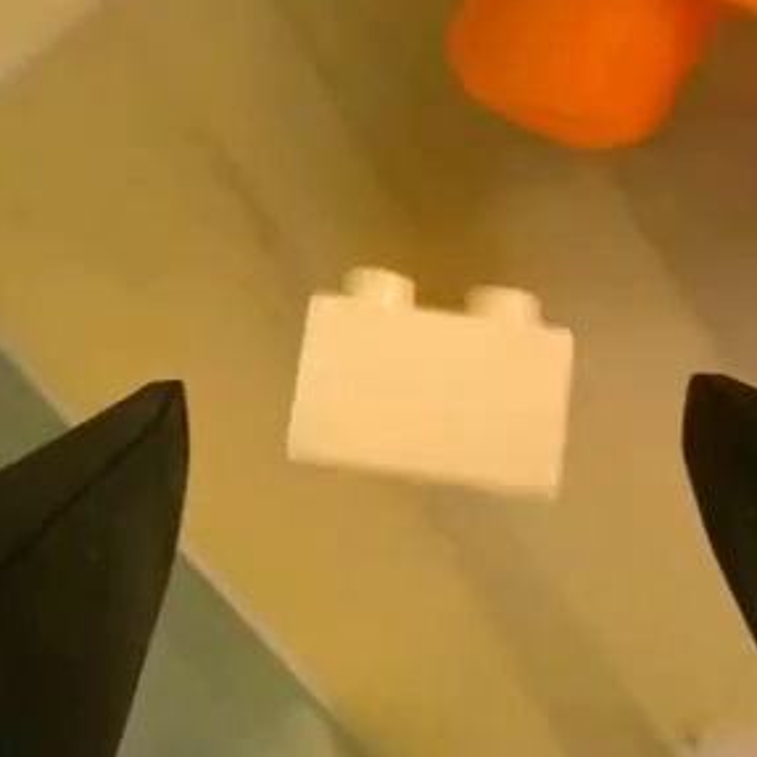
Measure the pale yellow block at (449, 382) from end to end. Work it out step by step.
Physical span ~ 3.1 cm
Edge pixels: (298, 359), (567, 401)
Span in pixels = sqrt((567 - 298)**2 + (401 - 359)**2) = 272 px
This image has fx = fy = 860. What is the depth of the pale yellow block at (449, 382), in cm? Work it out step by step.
Depth = focal length * physical span / span in pixels = 860 * 3.1 / 272 = 9.8 cm
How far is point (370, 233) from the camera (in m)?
0.129
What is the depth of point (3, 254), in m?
0.136
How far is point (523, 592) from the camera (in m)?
0.153
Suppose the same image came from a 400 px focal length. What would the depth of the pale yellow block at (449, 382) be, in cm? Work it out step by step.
Depth = focal length * physical span / span in pixels = 400 * 3.1 / 272 = 4.6 cm
